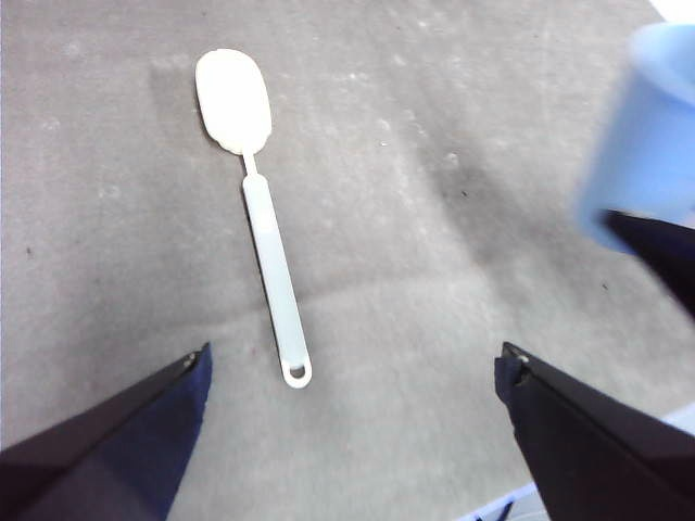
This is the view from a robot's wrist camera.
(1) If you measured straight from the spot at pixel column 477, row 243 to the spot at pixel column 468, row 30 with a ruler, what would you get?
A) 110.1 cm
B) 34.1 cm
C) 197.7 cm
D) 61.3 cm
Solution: B
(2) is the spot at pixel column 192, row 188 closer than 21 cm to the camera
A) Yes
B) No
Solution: B
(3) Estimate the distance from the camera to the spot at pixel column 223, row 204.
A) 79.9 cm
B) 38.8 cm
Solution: B
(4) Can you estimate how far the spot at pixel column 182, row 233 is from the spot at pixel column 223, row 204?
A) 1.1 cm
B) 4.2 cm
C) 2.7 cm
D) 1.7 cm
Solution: B
